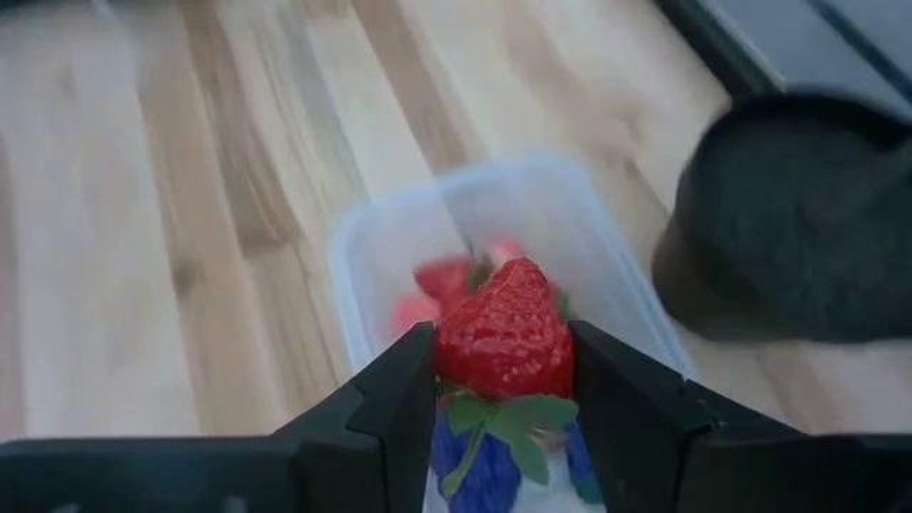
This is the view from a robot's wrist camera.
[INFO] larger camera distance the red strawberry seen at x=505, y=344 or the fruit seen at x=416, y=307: fruit
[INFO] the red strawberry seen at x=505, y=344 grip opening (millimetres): 26
